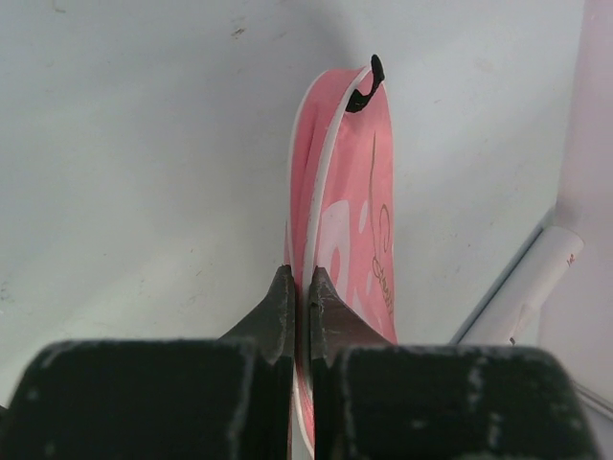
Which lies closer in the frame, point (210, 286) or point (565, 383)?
point (565, 383)

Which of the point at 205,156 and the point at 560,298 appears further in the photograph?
the point at 560,298

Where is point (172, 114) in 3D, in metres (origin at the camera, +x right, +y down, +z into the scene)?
(-0.082, -0.068, 0.224)

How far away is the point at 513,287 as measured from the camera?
600 millimetres

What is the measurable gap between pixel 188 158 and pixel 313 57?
0.115m

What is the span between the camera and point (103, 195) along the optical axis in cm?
21.8

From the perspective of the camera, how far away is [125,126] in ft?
0.695

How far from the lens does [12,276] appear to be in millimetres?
205

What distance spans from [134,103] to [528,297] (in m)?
0.613

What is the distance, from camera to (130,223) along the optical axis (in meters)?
0.232

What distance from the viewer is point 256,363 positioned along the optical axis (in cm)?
3.9

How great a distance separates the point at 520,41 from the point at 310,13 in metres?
0.289

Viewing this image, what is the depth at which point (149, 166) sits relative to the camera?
0.227 meters

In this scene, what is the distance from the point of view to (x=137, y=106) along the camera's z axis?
211mm

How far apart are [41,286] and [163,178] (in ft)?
0.307

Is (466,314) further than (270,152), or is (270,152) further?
(466,314)

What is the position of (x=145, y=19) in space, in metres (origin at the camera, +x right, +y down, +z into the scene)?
(-0.088, -0.111, 0.199)

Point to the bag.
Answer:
(350,192)
